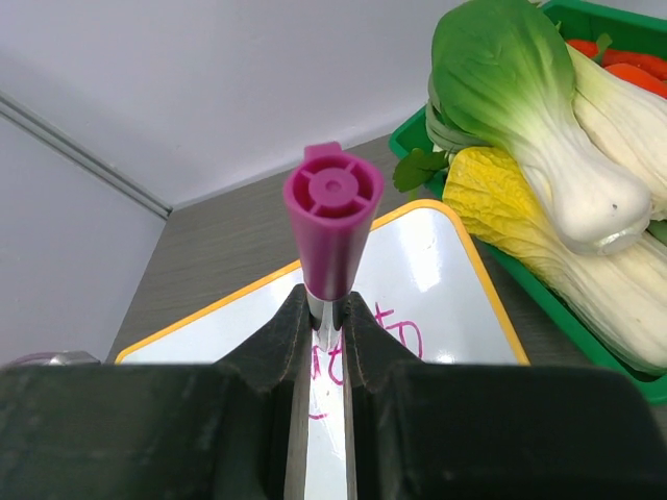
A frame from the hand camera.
The range from the camera to the board at (438, 281) is 25.7 cm.
The purple marker at (331, 224) is at a depth of 5.8 cm.
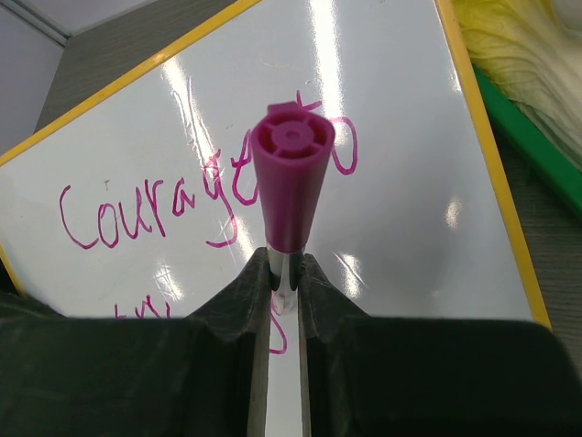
The range from the camera to the purple marker at (291, 181) is 6.1 cm.
The point at (455, 71) is at a depth of 14.6 cm.
